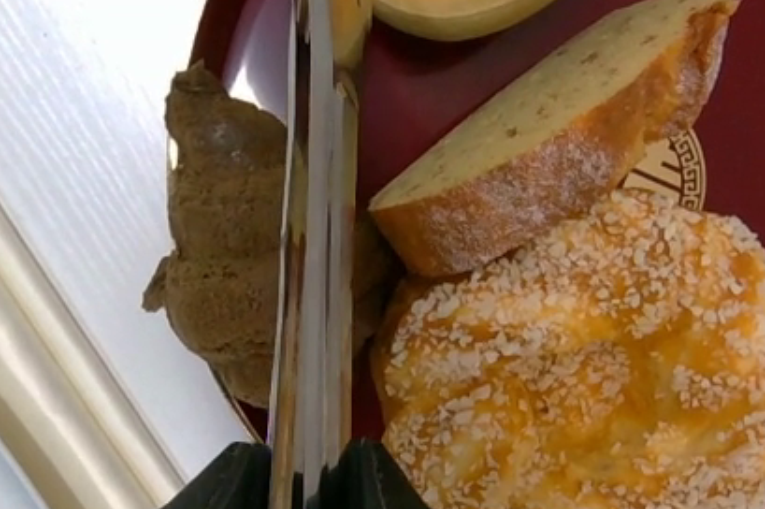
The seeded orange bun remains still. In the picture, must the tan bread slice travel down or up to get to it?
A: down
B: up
A
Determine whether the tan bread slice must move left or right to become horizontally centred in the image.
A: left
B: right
A
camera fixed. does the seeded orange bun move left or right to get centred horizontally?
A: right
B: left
B
